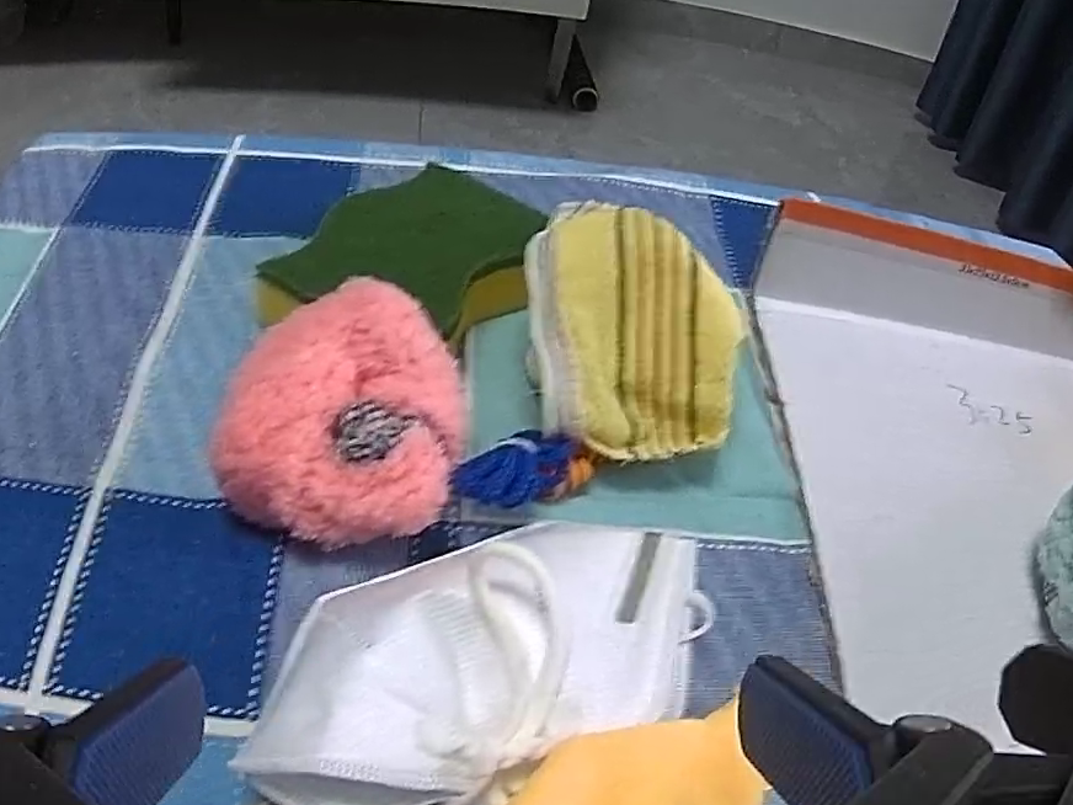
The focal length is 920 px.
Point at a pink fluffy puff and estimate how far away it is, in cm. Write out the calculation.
Position in the image: (357, 345)
Opposite edges: (306, 538), (390, 285)
Span in pixels = √((390 − 306)² + (538 − 285)²) = 267 px
Actual span ≈ 7.4 cm
Distance = focal length × actual span / span in pixels = 920 × 7.4 / 267 = 25.5 cm
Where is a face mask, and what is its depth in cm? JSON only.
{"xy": [426, 683], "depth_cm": 19.7}
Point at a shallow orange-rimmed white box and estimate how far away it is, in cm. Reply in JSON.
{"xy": [945, 378], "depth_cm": 34.6}
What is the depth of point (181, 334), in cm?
31.3
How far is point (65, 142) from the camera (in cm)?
39.7
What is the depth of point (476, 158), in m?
0.42
